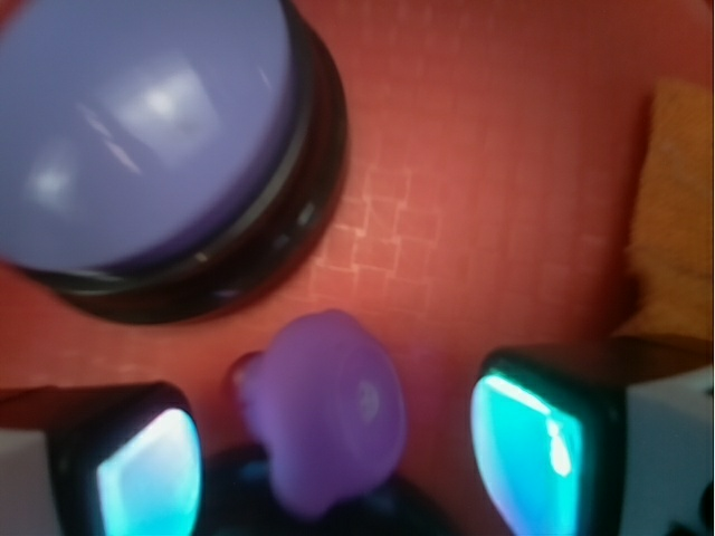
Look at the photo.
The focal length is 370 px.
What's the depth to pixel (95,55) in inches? 2.5 inches
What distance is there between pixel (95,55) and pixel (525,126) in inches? 3.7 inches
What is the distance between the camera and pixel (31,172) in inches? 2.4 inches
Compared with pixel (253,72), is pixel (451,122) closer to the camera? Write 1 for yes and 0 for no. 0
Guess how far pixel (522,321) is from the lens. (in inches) 3.2 inches
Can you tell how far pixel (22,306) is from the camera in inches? 3.6 inches
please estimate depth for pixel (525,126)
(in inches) 3.5 inches
